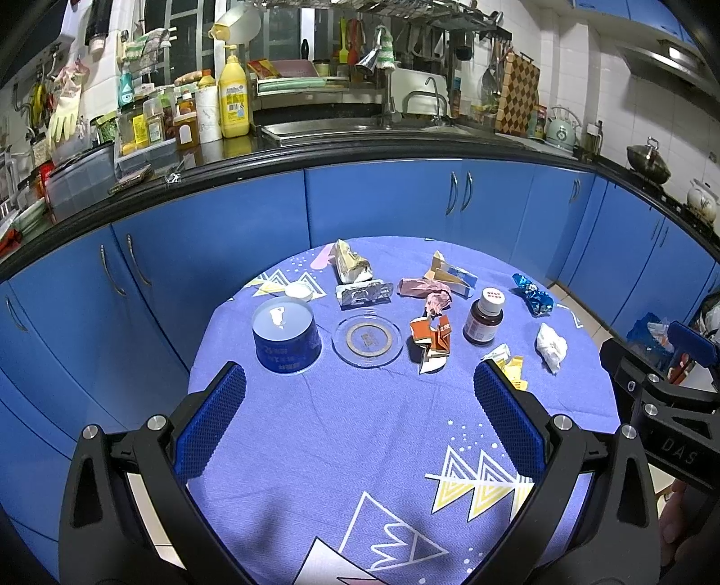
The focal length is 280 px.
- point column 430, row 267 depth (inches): 18.3
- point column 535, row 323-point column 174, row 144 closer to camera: point column 535, row 323
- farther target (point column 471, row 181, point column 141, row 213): point column 471, row 181
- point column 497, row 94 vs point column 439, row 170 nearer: point column 439, row 170
